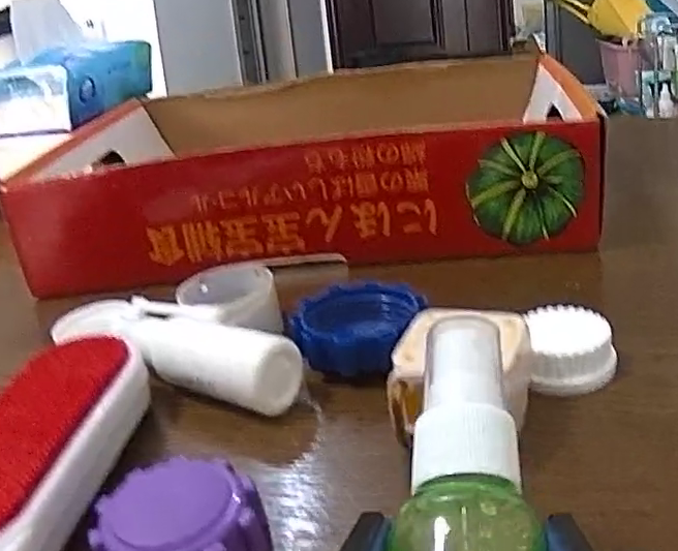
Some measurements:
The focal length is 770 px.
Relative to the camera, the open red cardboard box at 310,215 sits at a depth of 386 mm.
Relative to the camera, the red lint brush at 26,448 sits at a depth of 234 mm.
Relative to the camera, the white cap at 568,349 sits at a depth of 265 mm.
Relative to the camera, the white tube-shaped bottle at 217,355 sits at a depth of 282 mm.
